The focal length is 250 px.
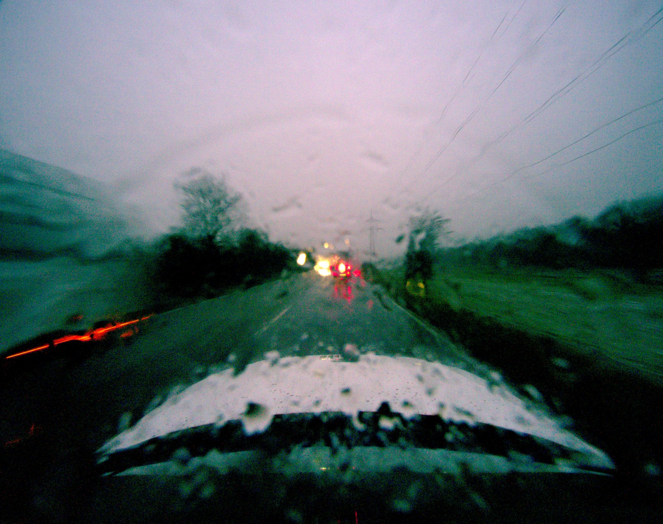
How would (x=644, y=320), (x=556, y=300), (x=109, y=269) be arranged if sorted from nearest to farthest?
(x=109, y=269) → (x=644, y=320) → (x=556, y=300)

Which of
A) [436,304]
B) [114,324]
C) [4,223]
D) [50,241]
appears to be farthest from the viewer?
[436,304]

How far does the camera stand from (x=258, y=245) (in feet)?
102

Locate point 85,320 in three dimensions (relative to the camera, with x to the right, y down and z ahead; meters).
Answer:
(-3.01, 0.71, 2.98)

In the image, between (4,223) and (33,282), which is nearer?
(4,223)

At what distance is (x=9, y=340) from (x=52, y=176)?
173 centimetres

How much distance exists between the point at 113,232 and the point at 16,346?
5.34 ft

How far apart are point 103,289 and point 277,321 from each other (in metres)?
3.95

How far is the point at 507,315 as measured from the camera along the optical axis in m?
21.0

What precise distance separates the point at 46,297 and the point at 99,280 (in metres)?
0.62

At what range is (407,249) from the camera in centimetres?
2302

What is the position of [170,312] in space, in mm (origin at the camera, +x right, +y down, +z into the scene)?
(-2969, 919, 4437)

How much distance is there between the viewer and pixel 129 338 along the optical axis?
3.58 meters

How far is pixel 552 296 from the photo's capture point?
98.1 feet

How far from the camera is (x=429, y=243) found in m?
19.3

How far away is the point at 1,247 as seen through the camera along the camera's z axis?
7.46 feet

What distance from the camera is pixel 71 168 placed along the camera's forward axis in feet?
9.79

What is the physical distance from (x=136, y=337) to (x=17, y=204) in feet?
7.08

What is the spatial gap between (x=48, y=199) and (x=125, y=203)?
101cm

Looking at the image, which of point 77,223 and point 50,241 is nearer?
point 50,241

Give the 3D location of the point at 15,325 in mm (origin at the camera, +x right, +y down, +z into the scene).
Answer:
(-3049, 607, 2363)

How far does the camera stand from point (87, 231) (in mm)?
3124

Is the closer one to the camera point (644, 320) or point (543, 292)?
point (644, 320)
